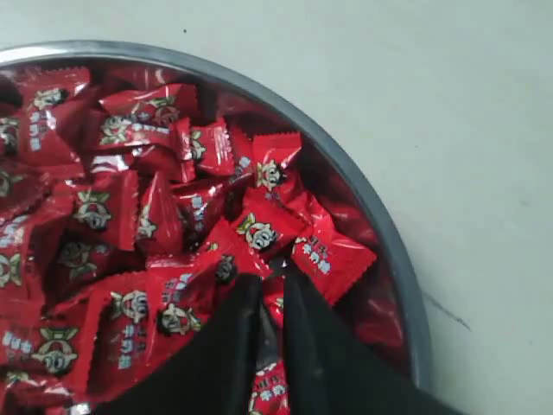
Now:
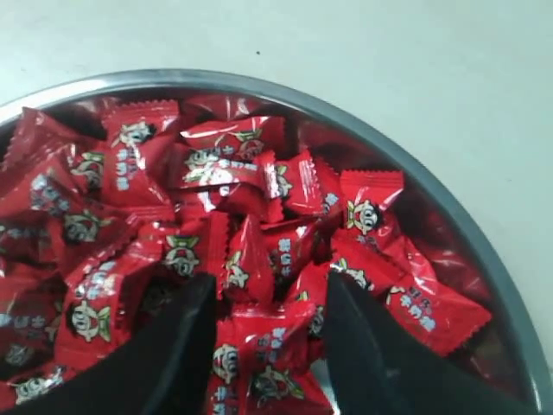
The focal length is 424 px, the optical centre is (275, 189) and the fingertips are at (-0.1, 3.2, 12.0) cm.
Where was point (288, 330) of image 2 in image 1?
[193, 275]
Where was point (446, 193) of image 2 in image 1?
[340, 151]
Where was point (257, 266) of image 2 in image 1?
[166, 219]
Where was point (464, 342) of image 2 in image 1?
[355, 282]
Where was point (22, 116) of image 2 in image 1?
out of view
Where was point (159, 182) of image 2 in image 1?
[70, 143]
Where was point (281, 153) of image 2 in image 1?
[196, 120]
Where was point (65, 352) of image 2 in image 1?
out of view
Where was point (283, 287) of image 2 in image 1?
[197, 240]
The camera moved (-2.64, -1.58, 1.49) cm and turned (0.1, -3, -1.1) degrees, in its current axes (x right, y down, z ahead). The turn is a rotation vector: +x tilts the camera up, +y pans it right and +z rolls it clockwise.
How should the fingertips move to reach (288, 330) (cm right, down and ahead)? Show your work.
Match in image 1: (193, 275)
Lens distortion: small
With the camera's turn undone = (193, 275) rotated by (-0.1, 3, 1.1) degrees = (214, 274)
Shift in x = 214 - 288 = -74 px
Pixels from centre = 214 - 275 = -61 px
Depth = (focal length · move right - pixels from centre · move ahead) / shift = (424 · (-2.64) - (-61) · 1.49) / (-74) = (-1119.36 - (-90.89)) / (-74) = -1028.47 / (-74) = 13.9 cm
Right of the camera = (x - centre x) · depth / focal length = (288 - 275) · 13.9 / 424 = 0.4 cm
Down from the camera = (y - centre y) · depth / focal length = (330 - 189) · 13.9 / 424 = 4.6 cm
Offset = (right, down, depth) - fingertips = (0.4, 4.6, 13.9) - (-0.1, 3.2, 12.0) = (0.5, 1.4, 1.9) cm
Between the fingers? no
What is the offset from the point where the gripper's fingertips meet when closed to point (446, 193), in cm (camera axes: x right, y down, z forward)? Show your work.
Match in image 1: (340, 151)
Lens distortion: small
With the camera's turn undone = (340, 151) rotated by (-0.1, 3, 1.1) degrees = (364, 153)
Shift in x = 364 - 446 = -82 px
Pixels from centre = 364 - 275 = 89 px
Depth = (focal length · move right - pixels from centre · move ahead) / shift = (424 · (-2.64) - 89 · 1.49) / (-82) = (-1119.36 - 132.61) / (-82) = -1251.97 / (-82) = 15.3 cm
Right of the camera = (x - centre x) · depth / focal length = (446 - 275) · 15.3 / 424 = 6.2 cm
Down from the camera = (y - centre y) · depth / focal length = (193 - 189) · 15.3 / 424 = 0.1 cm
Offset = (right, down, depth) - fingertips = (6.2, 0.1, 15.3) - (-0.1, 3.2, 12.0) = (6.3, -3.1, 3.3) cm
Between the fingers? no
